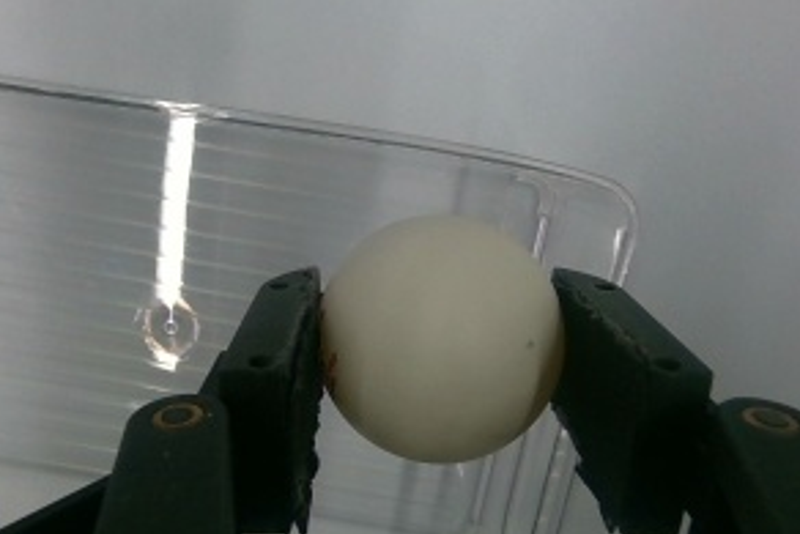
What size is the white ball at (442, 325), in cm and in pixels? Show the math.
Physical size ≈ 3.5 cm
Edge pixels: (442, 217), (442, 461)
Size in pixels = 461 − 217 = 244 px
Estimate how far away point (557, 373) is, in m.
0.086
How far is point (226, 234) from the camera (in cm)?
22.1
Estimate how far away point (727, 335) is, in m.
0.223
